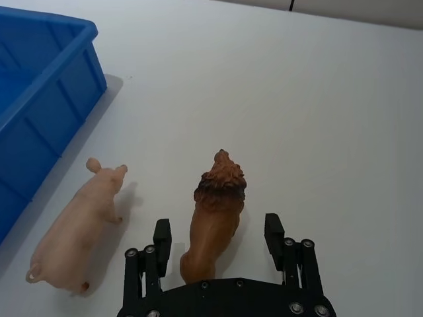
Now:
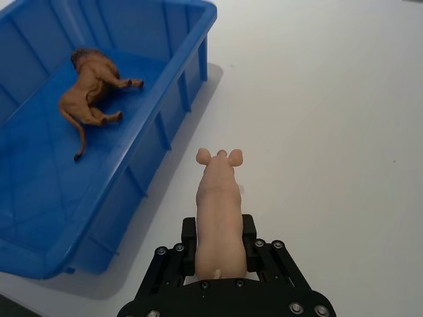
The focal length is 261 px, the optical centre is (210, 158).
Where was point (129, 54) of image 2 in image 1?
[34, 71]
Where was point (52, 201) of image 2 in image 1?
out of view
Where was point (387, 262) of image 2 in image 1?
[247, 239]
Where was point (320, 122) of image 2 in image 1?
[205, 122]
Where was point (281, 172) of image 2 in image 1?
[163, 168]
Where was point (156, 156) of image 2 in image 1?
[40, 163]
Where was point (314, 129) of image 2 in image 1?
[199, 129]
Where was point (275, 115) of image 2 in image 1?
[166, 119]
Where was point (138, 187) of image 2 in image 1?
[15, 192]
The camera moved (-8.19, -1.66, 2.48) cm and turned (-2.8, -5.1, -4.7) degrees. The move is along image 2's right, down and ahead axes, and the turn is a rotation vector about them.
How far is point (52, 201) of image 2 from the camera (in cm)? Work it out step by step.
Match in image 1: out of view, so can't triangulate
Depth: about 20.5 cm
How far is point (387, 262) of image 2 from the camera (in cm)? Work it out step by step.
Match in image 1: (247, 239)
Lens distortion: small
With the camera's turn undone = (247, 239) rotated by (2.8, 5.1, 4.7) degrees = (264, 230)
Shift in x = 264 - 387 = -123 px
Pixels from centre = 264 - 210 = 54 px
Depth = (focal length * move right - pixels from centre * move ahead) / shift = (261 * (-8.19) - 54 * 2.48) / (-123) = (-2137.59 - 133.92) / (-123) = -2271.51 / (-123) = 18.5 cm
